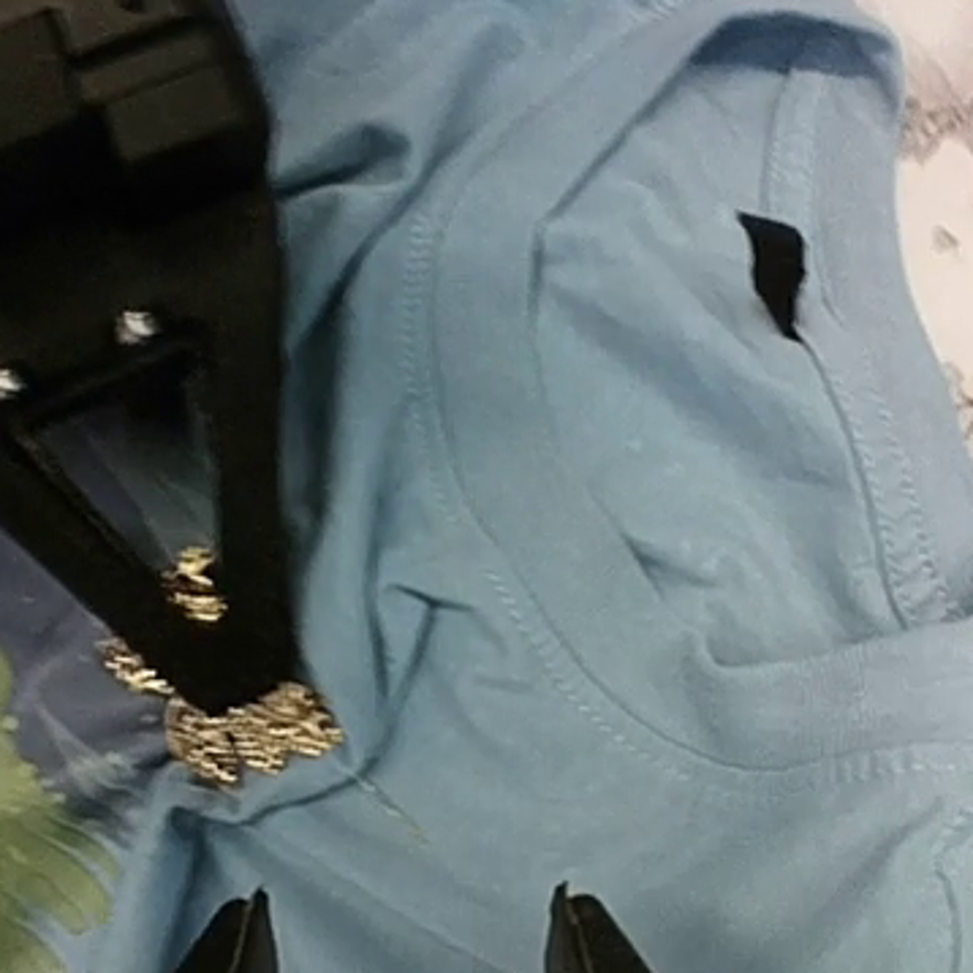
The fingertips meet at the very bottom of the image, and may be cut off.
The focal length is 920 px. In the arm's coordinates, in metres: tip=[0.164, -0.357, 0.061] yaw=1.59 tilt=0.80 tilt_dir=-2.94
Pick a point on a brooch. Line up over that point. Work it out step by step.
Brooch: at (245, 735)
Spot straight below the gripper: (469, 892)
Error right in the image ≈ -0.036 m
Error up in the image ≈ 0.027 m
Image right, in the arm's axes = (cos(yaw), sin(yaw)) = (cos(1.59), sin(1.59)) = (-0.019, 1.000)
Image up, in the arm's axes = (-sin(yaw), cos(yaw)) = (-1.000, -0.019)
Move = error right * image right + error up * image up = -0.036 * (-0.019, 1.000) + 0.027 * (-1.000, -0.019) = (-0.026, -0.037) m
New position = tip + move = (0.164, -0.357) + (-0.026, -0.037) = (0.138, -0.394) m
Distance to move = sqrt((-0.026)^2 + (-0.037)^2) = 0.045 m
Lined up before moving (within 0.02 m)? 0.045 >= 0.02, so no
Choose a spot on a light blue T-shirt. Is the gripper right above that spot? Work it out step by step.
Light blue T-shirt: at (659, 419)
Spot straight below the gripper: (469, 892)
Error right in the image ≈ 0.035 m
Error up in the image ≈ 0.077 m
Image right, in the arm's axes = (cos(yaw), sin(yaw)) = (cos(1.59), sin(1.59)) = (-0.019, 1.000)
Image up, in the arm's axes = (-sin(yaw), cos(yaw)) = (-1.000, -0.019)
Move = error right * image right + error up * image up = 0.035 * (-0.019, 1.000) + 0.077 * (-1.000, -0.019) = (-0.078, 0.034) m
New position = tip + move = (0.164, -0.357) + (-0.078, 0.034) = (0.086, -0.323) m
Distance to move = sqrt((-0.078)^2 + 0.034^2) = 0.085 m
Lined up (within 0.02 m)? 0.085 >= 0.02, so no
